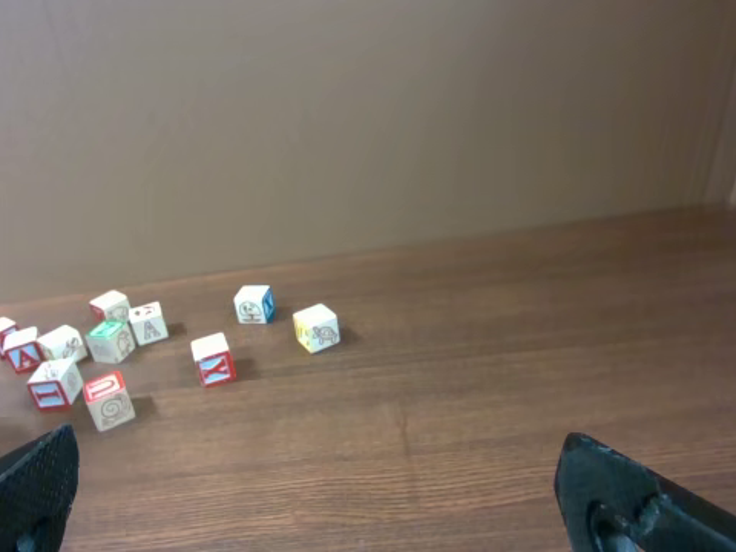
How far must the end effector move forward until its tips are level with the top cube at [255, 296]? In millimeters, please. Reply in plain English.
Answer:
The remaining forward travel before the fingers are even with the top cube at [255, 296] is 380 mm.
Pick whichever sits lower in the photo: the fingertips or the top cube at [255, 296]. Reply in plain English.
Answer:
In the photo, the fingertips appear lower than the top cube at [255, 296].
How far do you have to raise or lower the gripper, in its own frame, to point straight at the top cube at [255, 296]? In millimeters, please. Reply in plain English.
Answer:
In gripper coordinates, the vertical correction needed to align with the top cube at [255, 296] is 159 mm down.
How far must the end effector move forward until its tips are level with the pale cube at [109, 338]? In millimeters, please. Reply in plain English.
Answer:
The remaining forward travel before the fingers are even with the pale cube at [109, 338] is 333 mm.
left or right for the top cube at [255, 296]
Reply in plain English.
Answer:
The side of the gripper that the top cube at [255, 296] is on is the left.
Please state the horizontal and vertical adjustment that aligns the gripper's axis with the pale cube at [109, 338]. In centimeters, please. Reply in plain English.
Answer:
The sideways and vertical offset from the gripper's axis to the pale cube at [109, 338] is 20.0 cm left and 18.0 cm down.
